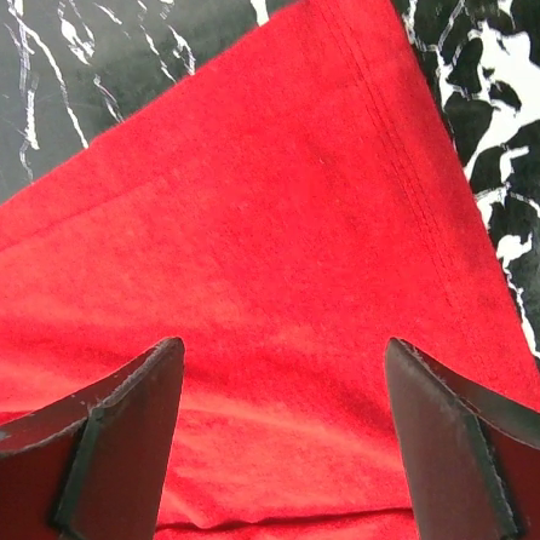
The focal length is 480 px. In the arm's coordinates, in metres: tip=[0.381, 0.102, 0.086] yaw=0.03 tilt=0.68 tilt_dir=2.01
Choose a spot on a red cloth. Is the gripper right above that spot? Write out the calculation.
Red cloth: at (279, 217)
Spot straight below the gripper: (334, 291)
Gap right in the picture ~ -0.025 m
Gap up in the picture ~ 0.034 m
Picture right, in the arm's axes = (cos(yaw), sin(yaw)) = (cos(0.03), sin(0.03)) = (1.000, 0.030)
Picture up, in the arm's axes = (-sin(yaw), cos(yaw)) = (-0.030, 1.000)
Move = gap right * picture right + gap up * picture up = -0.025 * (1.000, 0.030) + 0.034 * (-0.030, 1.000) = (-0.026, 0.033) m
New position = tip + move = (0.381, 0.102) + (-0.026, 0.033) = (0.355, 0.135) m
Length of the move = sqrt((-0.026)**2 + 0.033**2) = 0.042 m
Lined up (within 0.02 m)? 0.042 >= 0.02, so no
